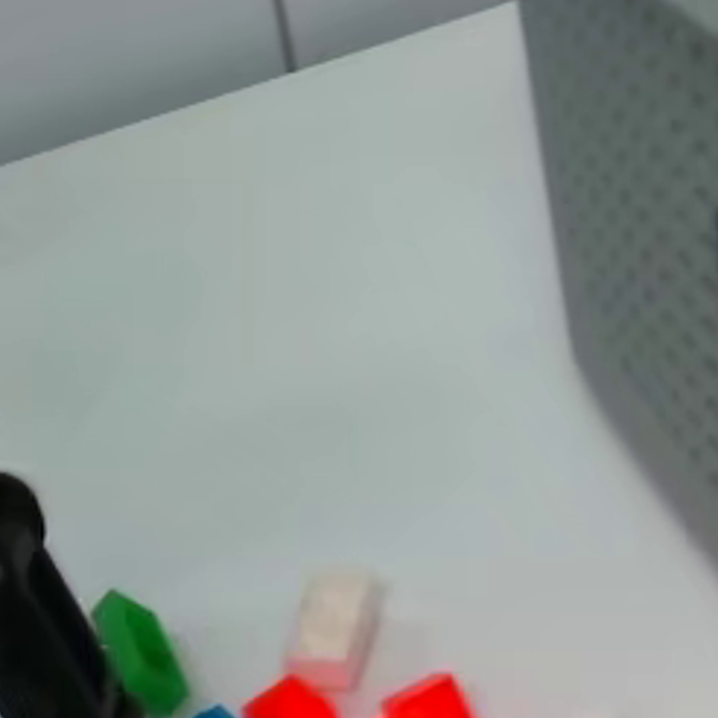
Operator: After a 180-degree roll of the camera about its lens axis, is the green block at <135, 640> pictured to the right or left of the white block at <337, 623>?
Robot: right
Operator: To slide the green block at <135, 640> away from the centre of the photo, which side of it should I push, right or left?
Robot: right
